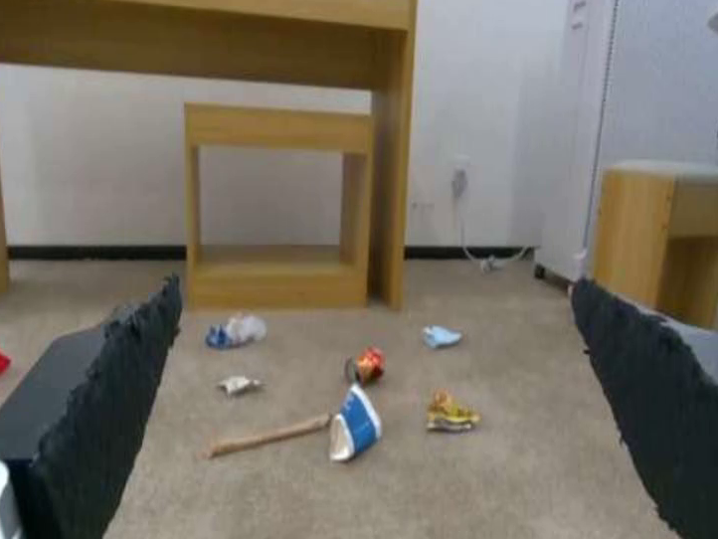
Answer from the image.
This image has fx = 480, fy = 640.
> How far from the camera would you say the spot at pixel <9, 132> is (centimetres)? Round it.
179
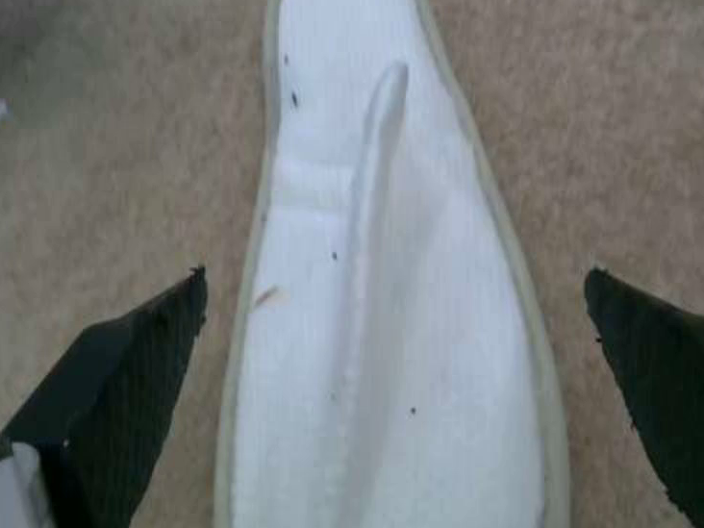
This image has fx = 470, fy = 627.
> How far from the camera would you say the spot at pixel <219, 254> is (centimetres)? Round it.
19
